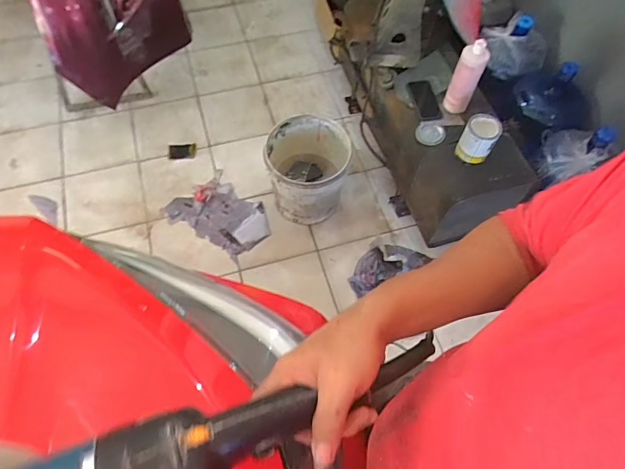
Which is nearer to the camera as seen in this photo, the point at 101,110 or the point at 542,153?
the point at 542,153

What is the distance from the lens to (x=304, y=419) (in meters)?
0.344

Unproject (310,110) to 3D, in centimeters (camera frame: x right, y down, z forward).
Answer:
(-0.7, -57.7, 201.0)

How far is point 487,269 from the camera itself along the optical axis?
41.2 cm

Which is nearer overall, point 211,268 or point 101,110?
point 211,268

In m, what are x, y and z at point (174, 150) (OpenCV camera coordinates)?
(-0.579, -0.354, 1.816)

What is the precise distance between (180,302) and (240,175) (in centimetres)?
124.2

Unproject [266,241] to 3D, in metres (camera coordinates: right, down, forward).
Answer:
(-0.171, 0.027, 1.615)

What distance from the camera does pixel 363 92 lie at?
5.731ft

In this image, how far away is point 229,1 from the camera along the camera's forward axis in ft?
7.348

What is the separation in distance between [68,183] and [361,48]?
1.235 m

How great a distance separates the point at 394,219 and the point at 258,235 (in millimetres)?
538

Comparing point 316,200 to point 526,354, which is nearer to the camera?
point 526,354

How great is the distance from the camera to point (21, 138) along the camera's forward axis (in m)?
1.780

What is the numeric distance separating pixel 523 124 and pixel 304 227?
2.814 ft

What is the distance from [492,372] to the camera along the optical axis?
1.001 feet

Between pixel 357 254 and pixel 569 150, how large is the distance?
782mm

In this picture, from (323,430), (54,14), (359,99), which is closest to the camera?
(323,430)

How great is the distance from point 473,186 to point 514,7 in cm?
98.5

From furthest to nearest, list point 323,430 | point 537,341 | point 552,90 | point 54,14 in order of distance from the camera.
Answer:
1. point 552,90
2. point 54,14
3. point 323,430
4. point 537,341

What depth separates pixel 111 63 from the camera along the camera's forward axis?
1527 millimetres

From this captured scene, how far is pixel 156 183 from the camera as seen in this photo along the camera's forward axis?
5.559 feet

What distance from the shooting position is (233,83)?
79.79 inches
